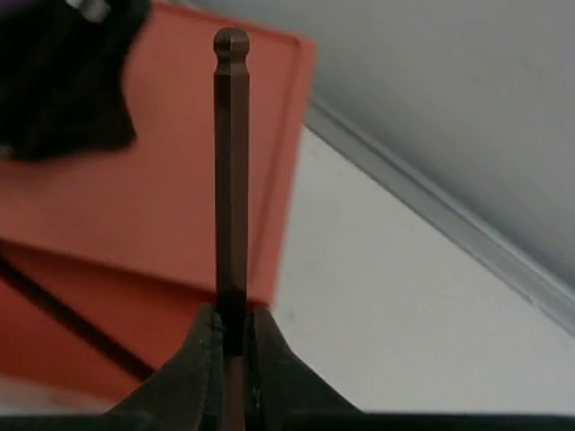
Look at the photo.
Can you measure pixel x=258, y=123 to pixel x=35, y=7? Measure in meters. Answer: 0.168 m
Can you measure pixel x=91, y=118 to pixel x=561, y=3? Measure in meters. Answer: 0.328 m
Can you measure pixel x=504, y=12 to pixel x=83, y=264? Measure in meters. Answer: 0.349 m
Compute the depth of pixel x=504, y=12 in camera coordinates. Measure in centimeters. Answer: 43.0 cm
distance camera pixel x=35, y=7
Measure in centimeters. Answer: 19.5 cm
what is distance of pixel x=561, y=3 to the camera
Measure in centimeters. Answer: 40.3 cm
